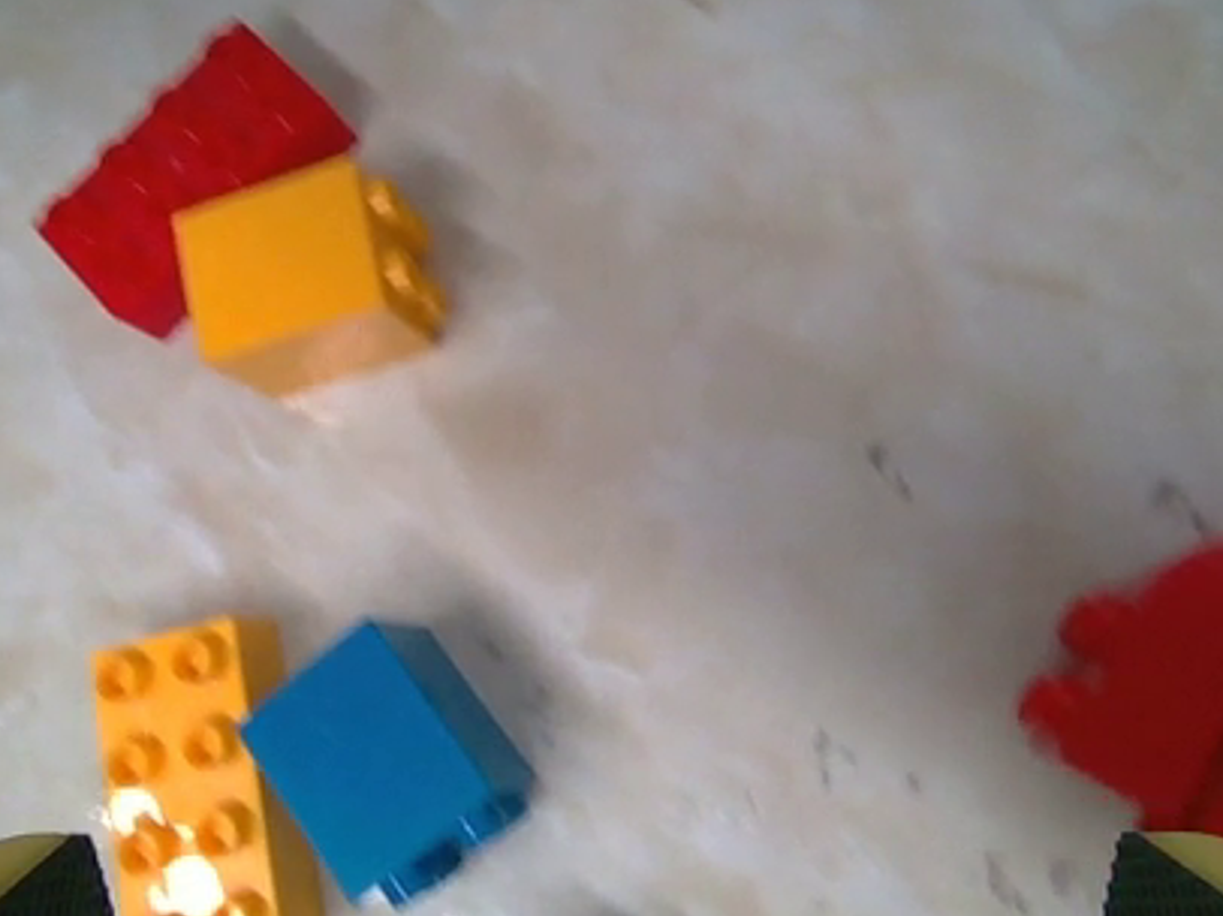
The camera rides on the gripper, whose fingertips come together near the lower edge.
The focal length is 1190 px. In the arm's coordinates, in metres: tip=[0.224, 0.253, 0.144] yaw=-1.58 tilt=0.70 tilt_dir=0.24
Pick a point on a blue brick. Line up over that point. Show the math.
Blue brick: at (378, 748)
Going straight down, the gripper lands at: (755, 792)
Offset right in the picture ≈ -0.062 m
Offset up in the picture ≈ 0.009 m
Picture right, in the arm's axes = (cos(yaw), sin(yaw)) = (cos(-1.58), sin(-1.58)) = (-0.009, -1.000)
Picture up, in the arm's axes = (-sin(yaw), cos(yaw)) = (1.000, -0.009)
Move = offset right × picture right + offset up × picture up = -0.062 × (-0.009, -1.000) + 0.009 × (1.000, -0.009) = (0.010, 0.062) m
Target = tip + move = (0.224, 0.253) + (0.010, 0.062) = (0.234, 0.315) m
Distance to move = √(0.010² + 0.062²) = 0.063 m
Lined up already (within 0.02 m)? 0.063 ≥ 0.02, so no
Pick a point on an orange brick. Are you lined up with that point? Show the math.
Orange brick: at (218, 878)
Going straight down, the gripper lands at: (755, 792)
Offset right in the picture ≈ -0.098 m
Offset up in the picture ≈ -0.015 m
Picture right, in the arm's axes = (cos(yaw), sin(yaw)) = (cos(-1.58), sin(-1.58)) = (-0.009, -1.000)
Picture up, in the arm's axes = (-sin(yaw), cos(yaw)) = (1.000, -0.009)
Move = offset right × picture right + offset up × picture up = -0.098 × (-0.009, -1.000) + (-0.015) × (1.000, -0.009) = (-0.014, 0.098) m
Target = tip + move = (0.224, 0.253) + (-0.014, 0.098) = (0.210, 0.351) m
Distance to move = √((-0.014)² + 0.098²) = 0.099 m
Lined up (within 0.02 m)? 0.099 ≥ 0.02, so no
